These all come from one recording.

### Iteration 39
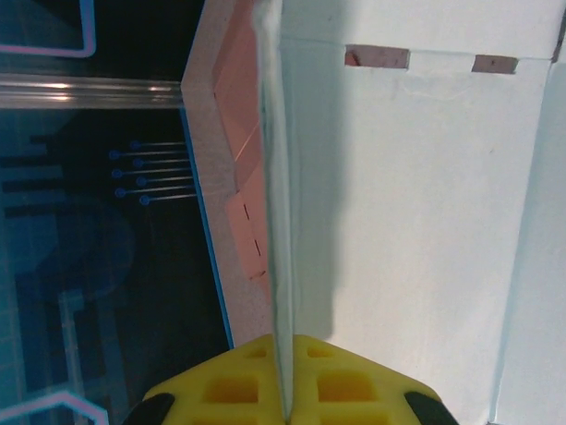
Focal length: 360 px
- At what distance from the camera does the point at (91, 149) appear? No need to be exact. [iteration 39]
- 25 inches.

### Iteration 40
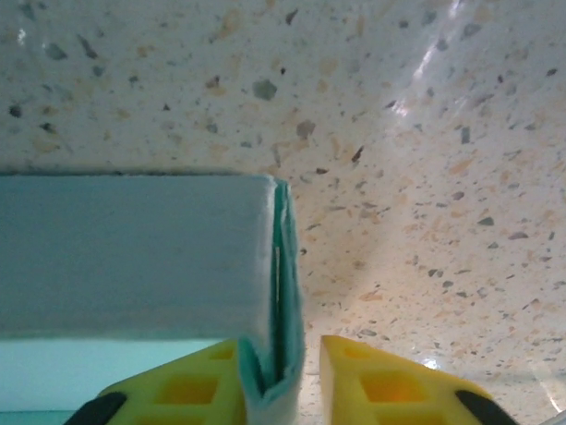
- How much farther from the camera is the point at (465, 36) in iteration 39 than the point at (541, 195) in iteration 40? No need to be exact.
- 1 inch.
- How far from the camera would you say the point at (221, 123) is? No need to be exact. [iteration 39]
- 20 inches.
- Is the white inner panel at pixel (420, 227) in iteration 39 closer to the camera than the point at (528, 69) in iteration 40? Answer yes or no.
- No.
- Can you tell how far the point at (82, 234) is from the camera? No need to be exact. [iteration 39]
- 24 inches.
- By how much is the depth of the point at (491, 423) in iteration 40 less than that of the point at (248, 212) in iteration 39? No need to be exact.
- 14 inches.
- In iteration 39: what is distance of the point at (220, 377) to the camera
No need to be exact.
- 3 inches.
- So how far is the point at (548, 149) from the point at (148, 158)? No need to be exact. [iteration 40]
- 3 inches.
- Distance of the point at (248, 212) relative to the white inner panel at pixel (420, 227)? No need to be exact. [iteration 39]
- 13 inches.
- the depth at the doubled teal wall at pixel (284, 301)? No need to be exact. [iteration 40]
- 3 inches.
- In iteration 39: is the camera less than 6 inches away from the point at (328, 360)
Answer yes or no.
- Yes.
